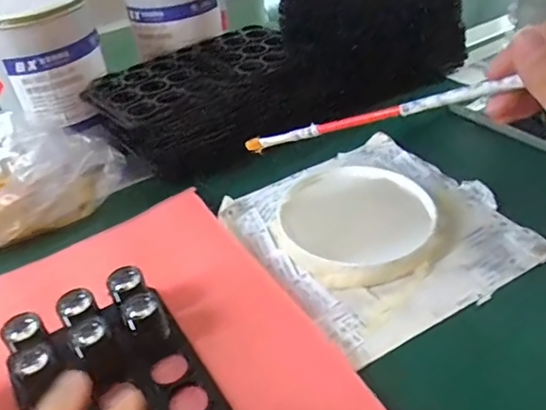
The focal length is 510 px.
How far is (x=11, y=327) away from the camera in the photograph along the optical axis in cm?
29.9

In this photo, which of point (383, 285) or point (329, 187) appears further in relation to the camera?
point (329, 187)

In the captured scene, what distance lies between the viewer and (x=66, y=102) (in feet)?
1.52

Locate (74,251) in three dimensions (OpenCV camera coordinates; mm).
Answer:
(-158, 37, 409)

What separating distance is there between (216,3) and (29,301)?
344 millimetres

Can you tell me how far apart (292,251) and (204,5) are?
0.29 m

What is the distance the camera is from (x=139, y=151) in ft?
1.61

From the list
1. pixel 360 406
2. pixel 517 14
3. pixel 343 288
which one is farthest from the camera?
pixel 517 14

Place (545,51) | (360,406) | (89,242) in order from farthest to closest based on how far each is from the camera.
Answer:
(89,242)
(360,406)
(545,51)

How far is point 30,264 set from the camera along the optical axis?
1.325ft

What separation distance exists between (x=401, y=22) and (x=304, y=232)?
0.854ft

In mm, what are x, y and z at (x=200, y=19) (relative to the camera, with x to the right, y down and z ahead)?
(-76, -195, 539)

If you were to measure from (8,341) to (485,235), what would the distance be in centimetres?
33.3

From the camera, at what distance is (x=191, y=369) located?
30.5cm

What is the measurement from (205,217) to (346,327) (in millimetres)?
145

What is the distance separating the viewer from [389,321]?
33.5 cm

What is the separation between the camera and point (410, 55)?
522 mm

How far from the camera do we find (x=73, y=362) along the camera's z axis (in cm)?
28.8

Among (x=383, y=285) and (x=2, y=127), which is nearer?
(x=383, y=285)

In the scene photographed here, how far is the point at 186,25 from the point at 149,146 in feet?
0.46

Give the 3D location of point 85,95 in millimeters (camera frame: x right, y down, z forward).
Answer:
(-170, -99, 465)

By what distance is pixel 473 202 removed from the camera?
1.379 feet

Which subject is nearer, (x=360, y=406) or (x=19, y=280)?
(x=360, y=406)
